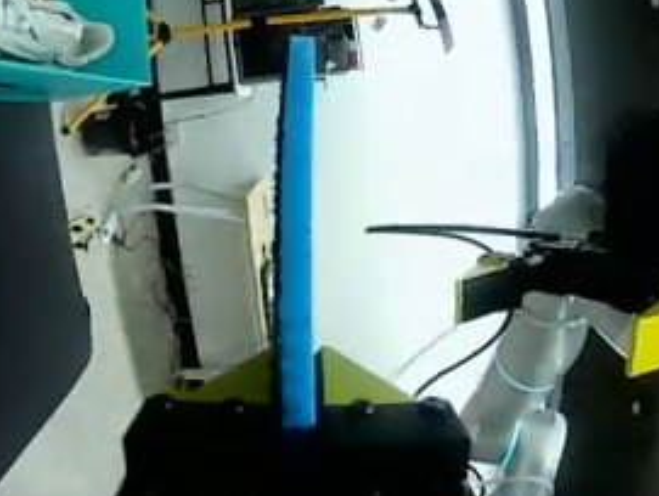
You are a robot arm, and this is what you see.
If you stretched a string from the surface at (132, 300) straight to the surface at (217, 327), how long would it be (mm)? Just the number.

953

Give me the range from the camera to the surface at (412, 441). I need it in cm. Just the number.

7.2

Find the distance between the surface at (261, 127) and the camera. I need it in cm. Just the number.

315.7

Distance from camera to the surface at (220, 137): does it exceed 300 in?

no

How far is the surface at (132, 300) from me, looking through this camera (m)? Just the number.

2.762

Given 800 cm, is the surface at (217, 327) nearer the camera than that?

yes

